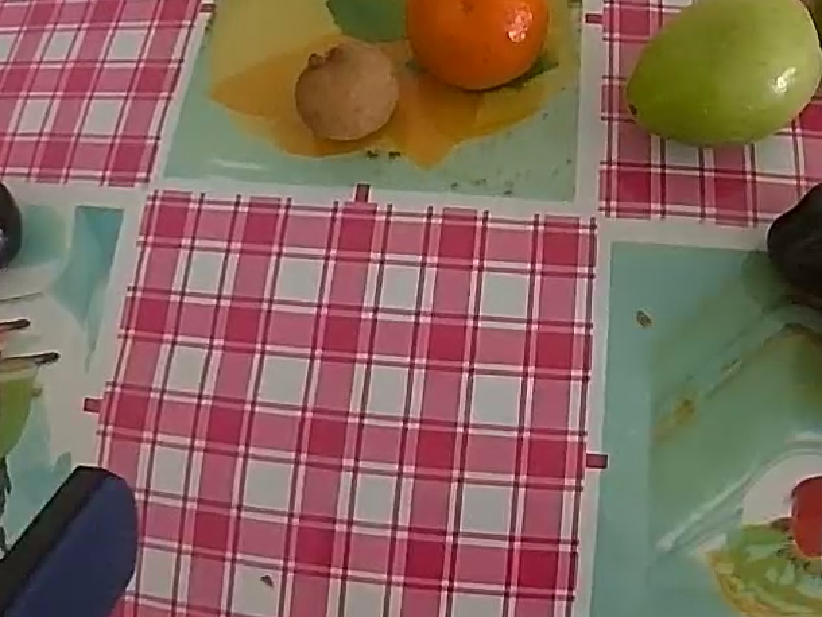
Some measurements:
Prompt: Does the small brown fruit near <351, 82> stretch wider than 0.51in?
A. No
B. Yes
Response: B.

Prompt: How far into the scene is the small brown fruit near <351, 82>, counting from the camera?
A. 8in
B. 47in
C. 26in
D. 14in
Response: A.

